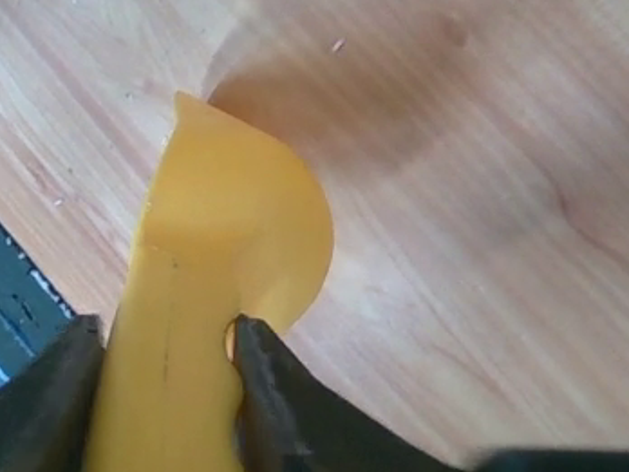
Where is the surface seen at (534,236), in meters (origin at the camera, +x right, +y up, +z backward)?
(0.059, 0.000, -0.228)

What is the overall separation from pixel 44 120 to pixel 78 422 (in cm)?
25.5

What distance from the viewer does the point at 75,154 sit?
0.329 metres

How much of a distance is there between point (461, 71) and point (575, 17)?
0.103 feet

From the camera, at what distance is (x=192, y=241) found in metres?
0.152

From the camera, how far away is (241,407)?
0.117 metres

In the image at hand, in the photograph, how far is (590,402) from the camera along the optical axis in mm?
245

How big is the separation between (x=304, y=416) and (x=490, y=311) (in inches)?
6.41

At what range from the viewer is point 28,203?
37.3 centimetres

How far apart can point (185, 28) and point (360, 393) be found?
0.488ft

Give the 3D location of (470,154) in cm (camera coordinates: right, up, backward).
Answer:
(4.2, 2.2, -22.6)

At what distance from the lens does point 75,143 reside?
325 millimetres

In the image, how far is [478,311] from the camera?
25.1 centimetres

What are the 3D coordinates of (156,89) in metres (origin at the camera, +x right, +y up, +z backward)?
(-0.059, 0.054, -0.282)

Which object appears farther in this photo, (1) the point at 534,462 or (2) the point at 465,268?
(2) the point at 465,268

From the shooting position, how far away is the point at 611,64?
0.195m

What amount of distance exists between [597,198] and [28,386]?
159mm

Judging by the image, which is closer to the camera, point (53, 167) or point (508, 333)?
point (508, 333)

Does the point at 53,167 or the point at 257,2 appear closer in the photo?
the point at 257,2

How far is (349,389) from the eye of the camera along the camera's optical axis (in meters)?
0.303

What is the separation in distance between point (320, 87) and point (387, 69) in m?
0.024

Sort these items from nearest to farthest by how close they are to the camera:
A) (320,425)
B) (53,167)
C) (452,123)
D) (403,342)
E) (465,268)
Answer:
(320,425)
(452,123)
(465,268)
(403,342)
(53,167)

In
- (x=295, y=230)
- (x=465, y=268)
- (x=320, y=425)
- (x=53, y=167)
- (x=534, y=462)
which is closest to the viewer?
(x=534, y=462)
